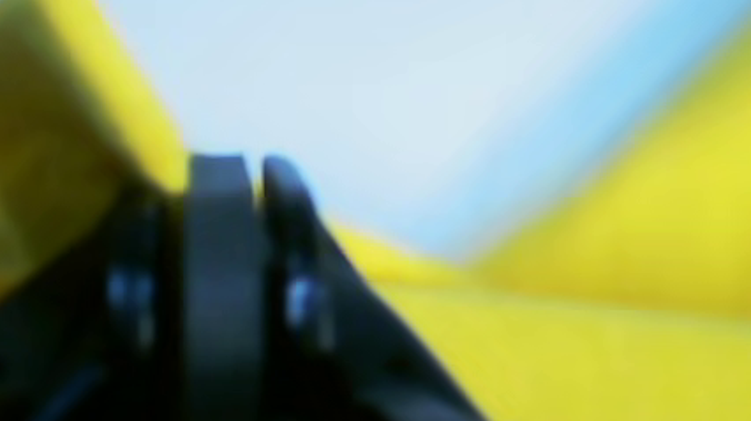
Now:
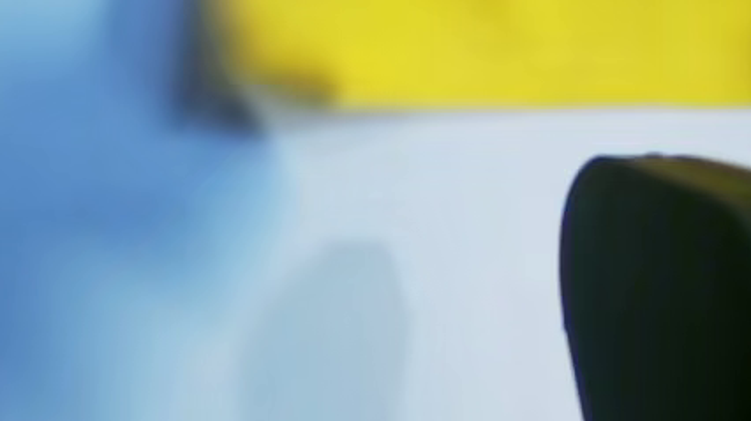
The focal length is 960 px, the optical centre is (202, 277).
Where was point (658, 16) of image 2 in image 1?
out of view
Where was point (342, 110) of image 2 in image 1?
out of view
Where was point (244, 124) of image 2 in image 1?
out of view
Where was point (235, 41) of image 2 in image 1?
out of view
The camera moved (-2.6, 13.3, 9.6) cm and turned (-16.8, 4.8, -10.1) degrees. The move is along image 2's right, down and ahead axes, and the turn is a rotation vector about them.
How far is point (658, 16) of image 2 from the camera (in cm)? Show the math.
Match in image 1: out of view, so can't triangulate
Depth by eye ~ 14.2 cm
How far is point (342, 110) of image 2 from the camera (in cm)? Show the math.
Match in image 1: out of view, so can't triangulate
Depth by eye ~ 14.9 cm
